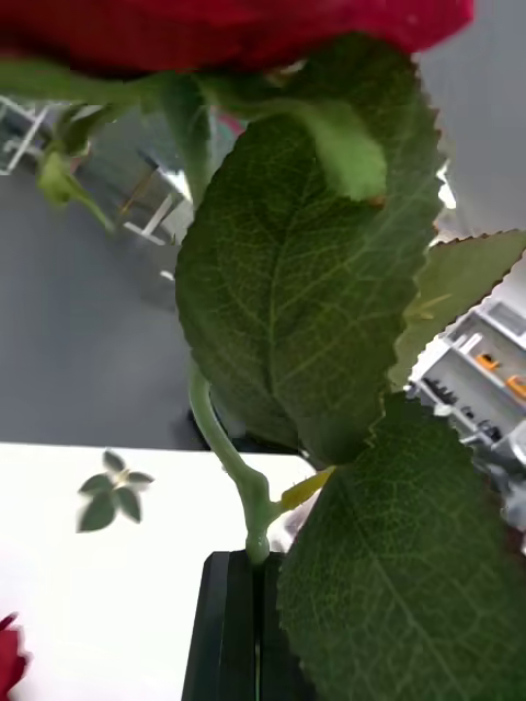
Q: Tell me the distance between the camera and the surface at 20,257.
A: 9.3ft.
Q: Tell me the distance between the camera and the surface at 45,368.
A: 6.9ft.
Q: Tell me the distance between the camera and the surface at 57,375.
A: 7.0ft.
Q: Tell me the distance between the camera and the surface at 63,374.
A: 7.1ft.
